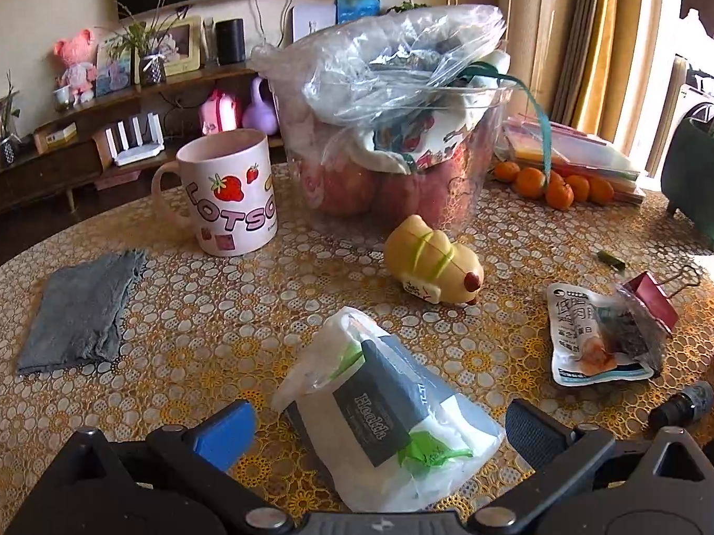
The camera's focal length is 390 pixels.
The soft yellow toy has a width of 4.5 centimeters.
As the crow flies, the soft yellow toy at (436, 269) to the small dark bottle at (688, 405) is 19.8 centimeters.
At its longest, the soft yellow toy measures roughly 7.4 centimeters.
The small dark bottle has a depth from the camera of 18.9 centimeters.
